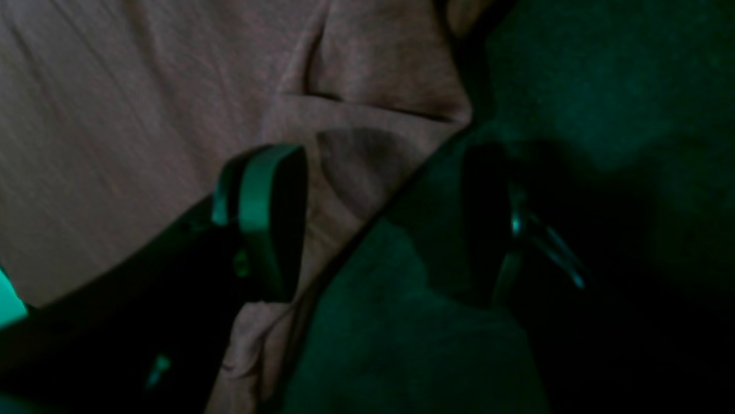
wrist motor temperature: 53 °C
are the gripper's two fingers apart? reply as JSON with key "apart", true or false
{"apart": true}
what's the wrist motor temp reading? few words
53 °C
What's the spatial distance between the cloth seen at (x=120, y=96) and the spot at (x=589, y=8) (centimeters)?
roughly 22.2 cm
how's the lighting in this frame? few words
dim, with deep shadows
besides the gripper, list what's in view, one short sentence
A brownish folded cloth on a dark green surface, with a bit of something bright teal at the left edge.
